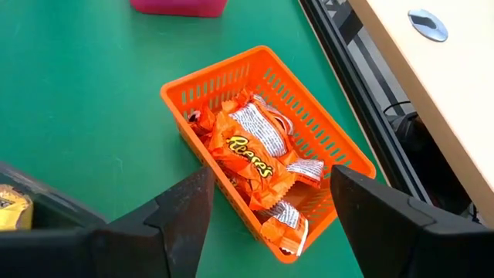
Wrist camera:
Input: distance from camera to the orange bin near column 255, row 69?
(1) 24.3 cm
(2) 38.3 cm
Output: 1
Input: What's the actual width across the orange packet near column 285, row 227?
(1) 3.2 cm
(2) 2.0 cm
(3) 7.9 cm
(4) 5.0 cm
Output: 1
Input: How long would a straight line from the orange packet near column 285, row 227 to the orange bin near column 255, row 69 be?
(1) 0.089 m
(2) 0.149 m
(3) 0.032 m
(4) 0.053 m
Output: 2
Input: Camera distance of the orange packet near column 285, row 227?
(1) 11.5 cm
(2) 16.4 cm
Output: 2
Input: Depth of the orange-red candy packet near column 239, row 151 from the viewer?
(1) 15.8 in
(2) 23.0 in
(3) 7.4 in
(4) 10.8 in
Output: 3
